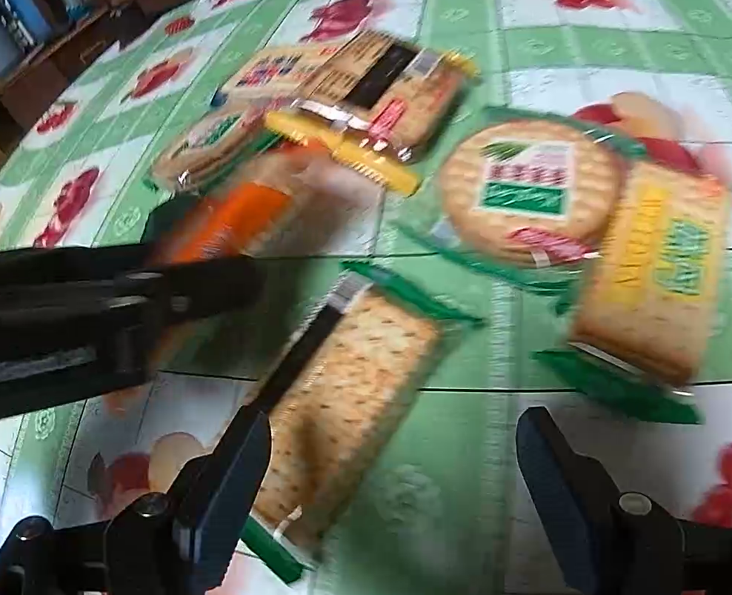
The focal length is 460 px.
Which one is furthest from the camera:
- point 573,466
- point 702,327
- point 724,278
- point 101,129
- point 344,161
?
point 101,129

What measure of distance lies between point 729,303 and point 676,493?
77 millimetres

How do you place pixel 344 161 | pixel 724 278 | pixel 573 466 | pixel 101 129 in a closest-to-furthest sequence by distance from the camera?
pixel 573 466 < pixel 724 278 < pixel 344 161 < pixel 101 129

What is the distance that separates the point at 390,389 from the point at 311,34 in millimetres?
321

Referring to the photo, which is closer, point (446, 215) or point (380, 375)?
point (380, 375)

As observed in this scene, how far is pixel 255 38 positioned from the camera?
0.37 metres

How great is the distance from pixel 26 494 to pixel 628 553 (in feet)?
0.89

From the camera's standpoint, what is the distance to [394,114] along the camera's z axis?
20.7cm

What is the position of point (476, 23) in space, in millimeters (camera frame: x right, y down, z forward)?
(77, -197, 279)

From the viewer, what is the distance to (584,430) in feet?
0.43

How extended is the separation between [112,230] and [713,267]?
1.063 ft

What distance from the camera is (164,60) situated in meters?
0.43

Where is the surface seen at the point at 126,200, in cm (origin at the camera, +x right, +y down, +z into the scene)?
(-16.8, -6.7, 28.3)

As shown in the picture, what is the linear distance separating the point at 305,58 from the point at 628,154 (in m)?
0.21

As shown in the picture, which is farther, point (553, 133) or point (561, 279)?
point (553, 133)

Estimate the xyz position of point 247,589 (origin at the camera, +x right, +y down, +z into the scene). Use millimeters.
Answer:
(-43, 103, 134)

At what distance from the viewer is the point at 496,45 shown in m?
0.26

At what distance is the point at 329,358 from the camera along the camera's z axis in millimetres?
154

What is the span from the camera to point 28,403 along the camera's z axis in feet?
0.25

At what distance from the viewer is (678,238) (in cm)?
13.3

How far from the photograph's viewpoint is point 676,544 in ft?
0.19

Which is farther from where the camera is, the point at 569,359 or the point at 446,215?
the point at 446,215
